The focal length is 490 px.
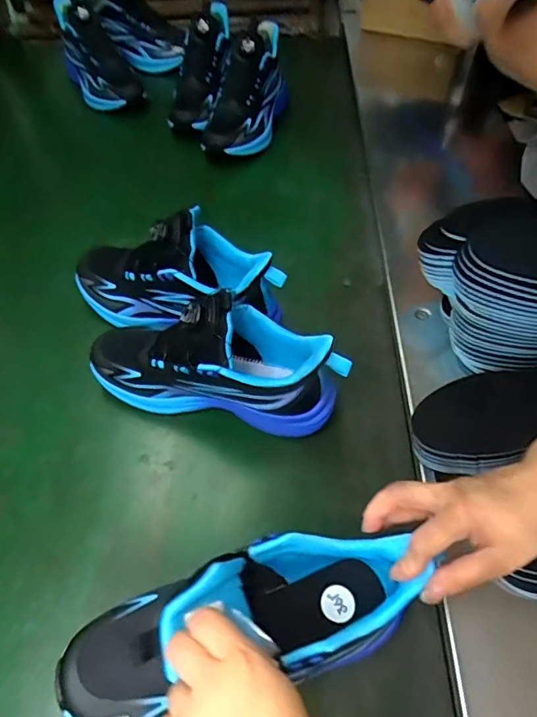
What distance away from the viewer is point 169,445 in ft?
1.71

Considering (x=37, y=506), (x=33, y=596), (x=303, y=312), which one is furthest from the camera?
(x=303, y=312)

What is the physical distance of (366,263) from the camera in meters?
0.66

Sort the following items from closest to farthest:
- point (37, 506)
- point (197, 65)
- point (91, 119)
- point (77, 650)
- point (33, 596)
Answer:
1. point (77, 650)
2. point (33, 596)
3. point (37, 506)
4. point (197, 65)
5. point (91, 119)

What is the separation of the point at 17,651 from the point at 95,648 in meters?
0.12

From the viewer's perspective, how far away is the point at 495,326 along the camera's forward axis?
47.4 centimetres

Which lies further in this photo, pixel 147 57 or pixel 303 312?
pixel 147 57

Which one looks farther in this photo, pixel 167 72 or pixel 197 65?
pixel 167 72

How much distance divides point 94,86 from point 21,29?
563 millimetres

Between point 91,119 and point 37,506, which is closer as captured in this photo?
point 37,506

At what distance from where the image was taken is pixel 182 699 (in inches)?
10.28

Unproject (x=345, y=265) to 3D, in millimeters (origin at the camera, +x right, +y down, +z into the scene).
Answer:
(105, -126, 666)

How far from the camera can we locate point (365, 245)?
26.93 inches

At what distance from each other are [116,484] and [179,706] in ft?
0.88

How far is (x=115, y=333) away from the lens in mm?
538

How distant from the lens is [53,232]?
73.4 cm

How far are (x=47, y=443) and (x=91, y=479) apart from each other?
0.232 feet

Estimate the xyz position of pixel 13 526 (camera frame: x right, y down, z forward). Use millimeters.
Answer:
(-248, 163, 478)

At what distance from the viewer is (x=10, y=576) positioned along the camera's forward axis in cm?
45.0

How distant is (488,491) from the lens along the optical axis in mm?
321

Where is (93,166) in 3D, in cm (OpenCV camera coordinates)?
(-34.3, -37.5, 96.1)

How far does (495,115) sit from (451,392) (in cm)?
89.8

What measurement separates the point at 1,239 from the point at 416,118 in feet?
3.25
